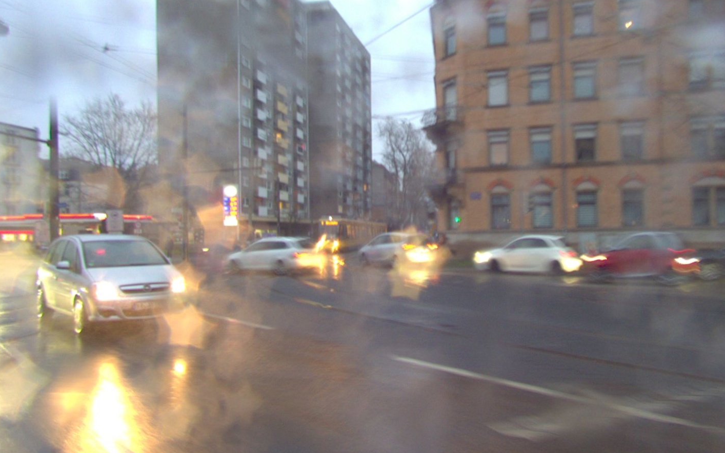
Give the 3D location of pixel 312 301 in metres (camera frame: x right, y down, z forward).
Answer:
(-1.19, 1.77, 12.52)

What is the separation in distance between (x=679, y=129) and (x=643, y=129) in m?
1.66

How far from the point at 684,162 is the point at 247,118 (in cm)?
6002

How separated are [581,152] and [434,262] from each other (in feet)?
50.7

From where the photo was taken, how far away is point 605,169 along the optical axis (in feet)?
87.6

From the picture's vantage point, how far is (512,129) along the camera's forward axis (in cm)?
2838

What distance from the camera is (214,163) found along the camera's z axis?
72268mm

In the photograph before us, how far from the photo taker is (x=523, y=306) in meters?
10.4

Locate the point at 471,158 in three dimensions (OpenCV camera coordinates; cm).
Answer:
(634, -381, 2912)

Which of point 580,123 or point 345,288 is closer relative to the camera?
point 345,288

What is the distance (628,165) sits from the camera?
86.1 ft

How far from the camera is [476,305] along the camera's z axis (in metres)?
10.7

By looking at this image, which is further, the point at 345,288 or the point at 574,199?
the point at 574,199

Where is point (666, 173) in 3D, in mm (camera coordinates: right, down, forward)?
(15865, -2656, 25551)

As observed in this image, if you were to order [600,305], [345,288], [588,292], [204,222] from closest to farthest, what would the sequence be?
[600,305] < [588,292] < [345,288] < [204,222]

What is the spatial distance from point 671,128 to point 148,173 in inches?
1716

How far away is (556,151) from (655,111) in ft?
17.5

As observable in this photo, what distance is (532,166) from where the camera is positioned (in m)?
28.2

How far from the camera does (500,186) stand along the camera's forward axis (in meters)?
28.6

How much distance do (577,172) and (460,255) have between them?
7.87 m

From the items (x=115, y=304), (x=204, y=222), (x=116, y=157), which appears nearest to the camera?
(x=115, y=304)

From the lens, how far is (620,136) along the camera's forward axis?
26518 mm

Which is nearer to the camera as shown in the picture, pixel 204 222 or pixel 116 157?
pixel 116 157
